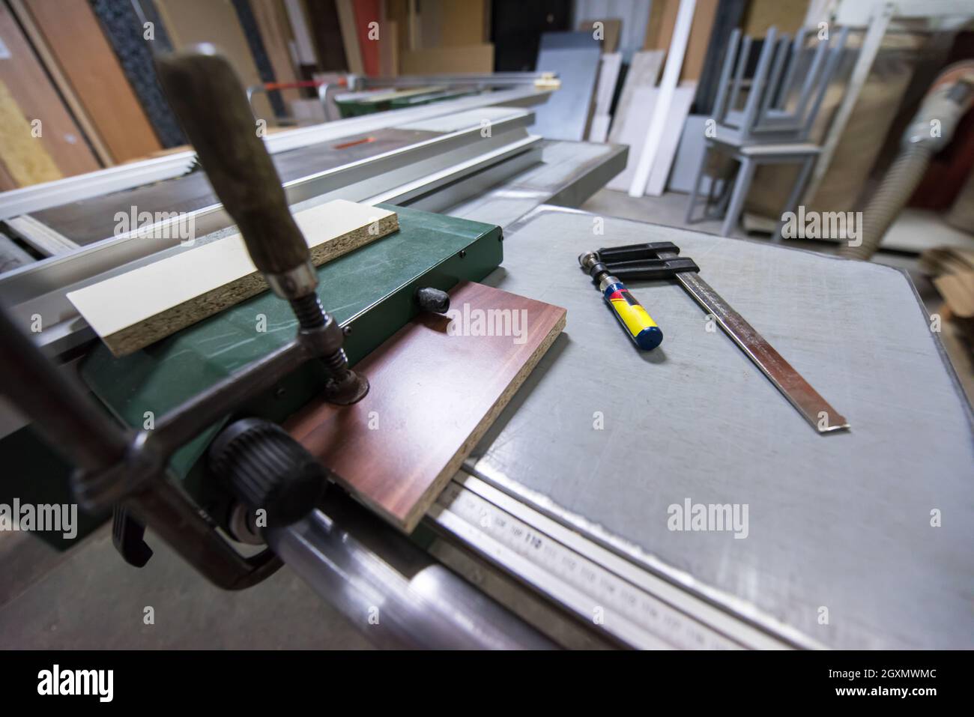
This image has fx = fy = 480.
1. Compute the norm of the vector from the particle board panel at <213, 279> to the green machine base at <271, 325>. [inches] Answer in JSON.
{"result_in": 2.9}
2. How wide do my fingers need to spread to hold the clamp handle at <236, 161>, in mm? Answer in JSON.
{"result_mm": 32}
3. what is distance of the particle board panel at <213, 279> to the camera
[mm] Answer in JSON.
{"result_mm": 392}
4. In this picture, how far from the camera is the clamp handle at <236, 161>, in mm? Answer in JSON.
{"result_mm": 238}
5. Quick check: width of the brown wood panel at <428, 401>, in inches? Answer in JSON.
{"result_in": 3.9}
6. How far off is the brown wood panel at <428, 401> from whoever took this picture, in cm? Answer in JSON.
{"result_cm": 35.2}
